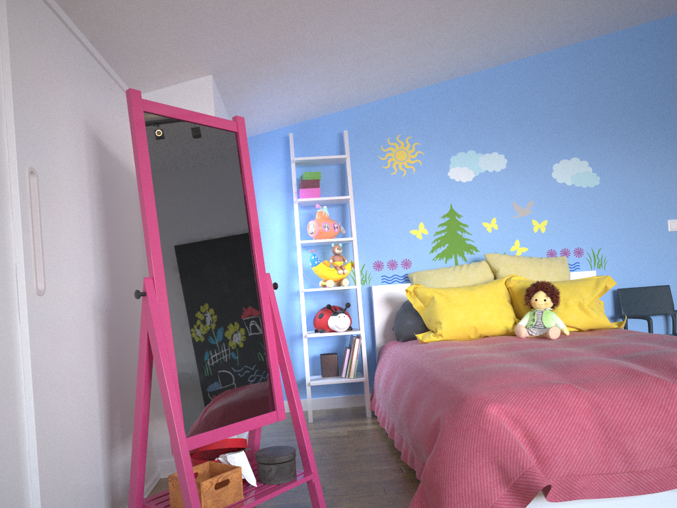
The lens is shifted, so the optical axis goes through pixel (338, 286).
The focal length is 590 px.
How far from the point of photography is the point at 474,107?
13.2 ft

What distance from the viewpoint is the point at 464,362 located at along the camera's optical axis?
2.50 meters

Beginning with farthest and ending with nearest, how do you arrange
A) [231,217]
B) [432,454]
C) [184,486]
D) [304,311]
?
[304,311], [231,217], [432,454], [184,486]

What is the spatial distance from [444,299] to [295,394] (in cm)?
152

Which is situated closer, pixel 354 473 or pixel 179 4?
pixel 179 4

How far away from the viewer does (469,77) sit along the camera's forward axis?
4036 mm

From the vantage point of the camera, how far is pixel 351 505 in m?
2.20

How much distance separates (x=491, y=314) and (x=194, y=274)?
1.95m

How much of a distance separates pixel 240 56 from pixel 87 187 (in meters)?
1.01

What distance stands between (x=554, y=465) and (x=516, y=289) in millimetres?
1763

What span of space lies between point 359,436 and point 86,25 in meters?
2.29

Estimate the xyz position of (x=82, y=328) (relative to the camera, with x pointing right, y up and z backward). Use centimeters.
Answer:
(-82, -14, -188)

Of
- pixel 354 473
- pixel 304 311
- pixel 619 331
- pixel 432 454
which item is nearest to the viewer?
pixel 432 454

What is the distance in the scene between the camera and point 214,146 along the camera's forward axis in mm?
2085

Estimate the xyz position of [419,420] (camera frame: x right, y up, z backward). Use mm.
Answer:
(314, -520, -2272)

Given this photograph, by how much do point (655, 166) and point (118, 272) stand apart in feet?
12.1

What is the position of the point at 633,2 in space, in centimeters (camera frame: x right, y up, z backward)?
(179, 173, -357)

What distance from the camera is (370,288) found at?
157 inches

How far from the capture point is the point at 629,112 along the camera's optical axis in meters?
4.11

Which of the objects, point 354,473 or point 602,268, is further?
point 602,268

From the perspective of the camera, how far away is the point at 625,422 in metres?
1.87

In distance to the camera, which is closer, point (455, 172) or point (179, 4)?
point (179, 4)

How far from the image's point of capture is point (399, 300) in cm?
391
